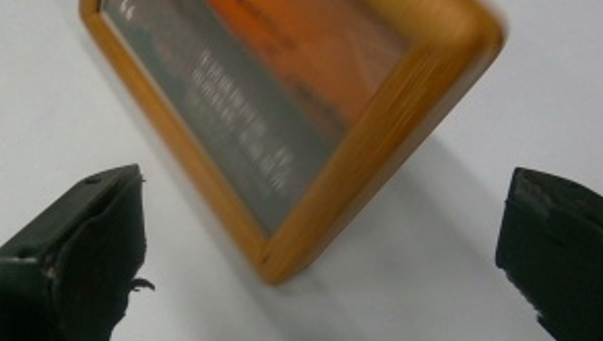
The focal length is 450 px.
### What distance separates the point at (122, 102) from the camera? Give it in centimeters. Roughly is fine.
Around 21 centimeters.

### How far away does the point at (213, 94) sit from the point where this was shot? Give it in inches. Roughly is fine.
It's about 7 inches away.

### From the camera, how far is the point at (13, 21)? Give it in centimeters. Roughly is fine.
The camera is 23 centimeters from the point at (13, 21).

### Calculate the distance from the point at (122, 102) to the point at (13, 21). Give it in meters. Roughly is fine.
That's roughly 0.08 meters.

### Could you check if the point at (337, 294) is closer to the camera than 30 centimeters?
Yes

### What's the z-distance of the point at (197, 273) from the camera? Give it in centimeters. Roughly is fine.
Roughly 18 centimeters from the viewpoint.

